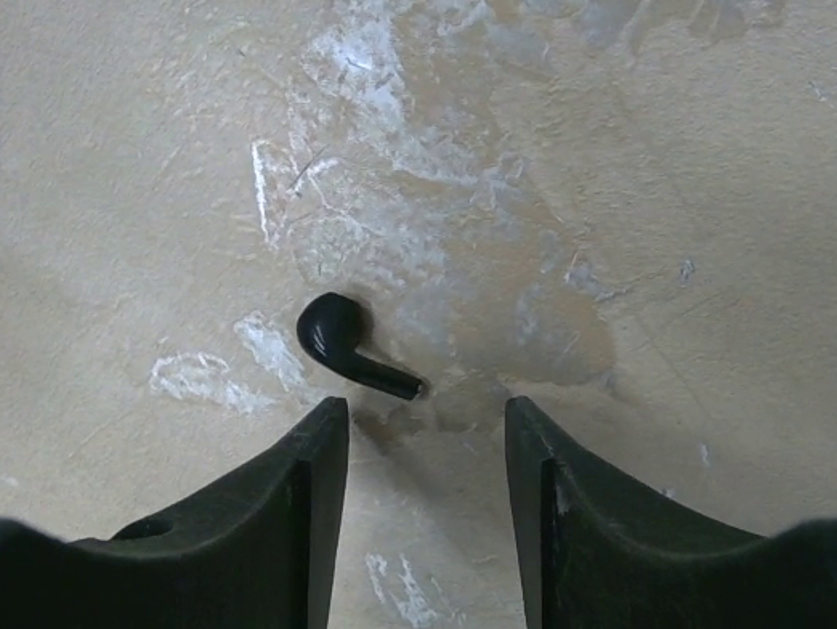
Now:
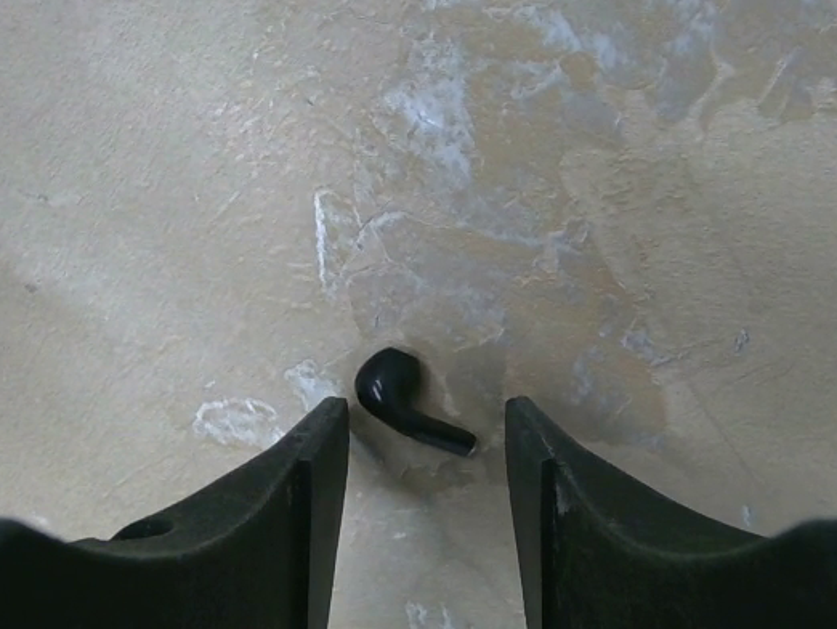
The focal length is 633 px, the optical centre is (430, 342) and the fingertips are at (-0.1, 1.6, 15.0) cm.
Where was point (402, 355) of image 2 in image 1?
[345, 300]
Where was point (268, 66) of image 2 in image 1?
[200, 20]
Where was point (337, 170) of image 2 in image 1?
[272, 120]
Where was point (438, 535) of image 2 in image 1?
[392, 484]
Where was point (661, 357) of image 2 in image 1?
[605, 291]
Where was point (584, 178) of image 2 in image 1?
[515, 113]
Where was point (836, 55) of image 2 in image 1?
out of view
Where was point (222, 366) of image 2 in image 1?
[173, 321]
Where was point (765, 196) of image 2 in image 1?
[702, 119]
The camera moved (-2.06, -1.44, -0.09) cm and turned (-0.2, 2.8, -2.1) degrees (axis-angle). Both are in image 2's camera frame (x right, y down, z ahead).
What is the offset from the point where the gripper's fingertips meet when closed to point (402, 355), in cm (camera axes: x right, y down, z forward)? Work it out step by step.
In image 1: (345, 300)
Lens distortion: small
With the camera's turn undone = (345, 300) rotated by (0.2, -2.8, 2.1) degrees = (315, 294)
Shift in x = 315 - 402 = -87 px
Pixels from centre = 315 - 430 = -115 px
Depth = (focal length · move right - pixels from centre · move ahead) / shift = (633 · (-2.06) - (-115) · (-0.09)) / (-87) = (-1303.98 - 10.35) / (-87) = -1314.33 / (-87) = 15.1 cm
Right of the camera = (x - centre x) · depth / focal length = (402 - 430) · 15.1 / 633 = -0.7 cm
Down from the camera = (y - centre y) · depth / focal length = (355 - 342) · 15.1 / 633 = 0.3 cm
Offset = (right, down, depth) - fingertips = (-0.7, 0.3, 15.1) - (-0.1, 1.6, 15.0) = (-0.6, -1.3, 0.1) cm
If I closed now, would that point be between the fingertips? maybe
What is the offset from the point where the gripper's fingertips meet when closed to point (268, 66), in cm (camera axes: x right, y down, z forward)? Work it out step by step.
In image 1: (200, 20)
Lens distortion: small
With the camera's turn undone = (200, 20) rotated by (0.2, -2.8, 2.1) degrees = (176, 2)
Shift in x = 176 - 268 = -92 px
Pixels from centre = 176 - 430 = -254 px
Depth = (focal length · move right - pixels from centre · move ahead) / shift = (633 · (-2.06) - (-254) · (-0.09)) / (-92) = (-1303.98 - 22.86) / (-92) = -1326.84 / (-92) = 14.4 cm
Right of the camera = (x - centre x) · depth / focal length = (268 - 430) · 14.4 / 633 = -3.7 cm
Down from the camera = (y - centre y) · depth / focal length = (66 - 342) · 14.4 / 633 = -6.3 cm
Offset = (right, down, depth) - fingertips = (-3.7, -6.3, 14.4) - (-0.1, 1.6, 15.0) = (-3.6, -7.9, -0.6) cm
If I closed now, would that point be between the fingertips? no
